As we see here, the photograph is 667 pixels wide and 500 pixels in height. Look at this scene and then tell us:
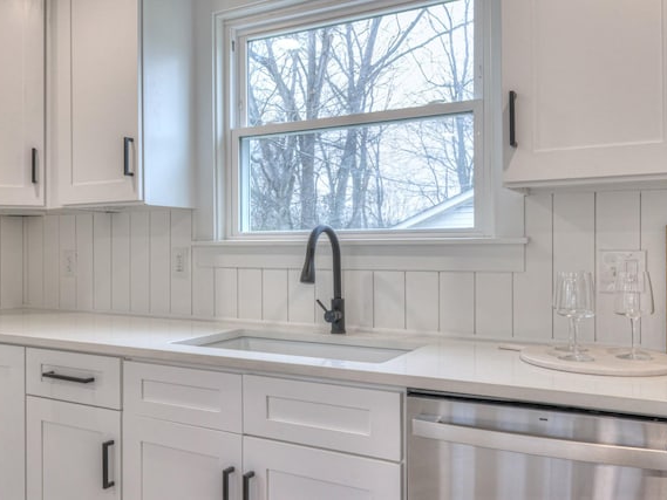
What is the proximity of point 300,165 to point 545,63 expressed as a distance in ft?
3.34

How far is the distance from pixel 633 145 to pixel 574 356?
0.51m

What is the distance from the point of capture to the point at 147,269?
239cm

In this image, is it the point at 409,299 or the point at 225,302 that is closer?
the point at 409,299

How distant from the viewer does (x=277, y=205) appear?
2238 mm

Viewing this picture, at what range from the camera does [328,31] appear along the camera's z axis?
84.8 inches

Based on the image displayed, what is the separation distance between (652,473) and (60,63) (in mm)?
2305

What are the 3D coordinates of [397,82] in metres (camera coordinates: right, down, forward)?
(0.22, -0.59, 2.02)

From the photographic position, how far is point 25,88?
2.23 metres

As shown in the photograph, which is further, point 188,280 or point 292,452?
point 188,280

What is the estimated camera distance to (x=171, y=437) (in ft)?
5.17

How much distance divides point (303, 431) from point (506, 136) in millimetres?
892

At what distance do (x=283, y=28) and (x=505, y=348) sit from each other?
4.75 ft

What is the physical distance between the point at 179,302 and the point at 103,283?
433mm

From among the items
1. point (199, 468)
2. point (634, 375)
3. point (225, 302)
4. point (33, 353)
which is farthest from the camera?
point (225, 302)

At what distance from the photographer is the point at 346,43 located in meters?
2.12

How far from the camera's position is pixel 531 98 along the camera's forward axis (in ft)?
4.71

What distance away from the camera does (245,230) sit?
90.0 inches

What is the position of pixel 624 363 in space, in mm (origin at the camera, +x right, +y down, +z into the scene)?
(658, 258, 1319)

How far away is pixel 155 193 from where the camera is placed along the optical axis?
2085 mm

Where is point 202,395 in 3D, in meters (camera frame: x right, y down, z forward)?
(-0.35, 0.39, 1.54)

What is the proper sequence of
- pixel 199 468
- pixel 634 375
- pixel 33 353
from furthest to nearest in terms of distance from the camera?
1. pixel 33 353
2. pixel 199 468
3. pixel 634 375

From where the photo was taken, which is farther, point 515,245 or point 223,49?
point 223,49
